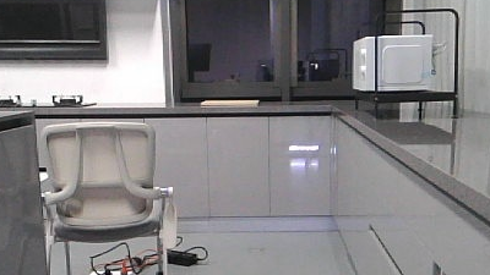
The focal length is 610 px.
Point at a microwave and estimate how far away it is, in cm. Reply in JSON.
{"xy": [399, 60], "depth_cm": 268.9}
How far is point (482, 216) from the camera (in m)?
1.071
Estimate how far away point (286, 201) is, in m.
3.963
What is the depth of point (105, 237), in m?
2.574
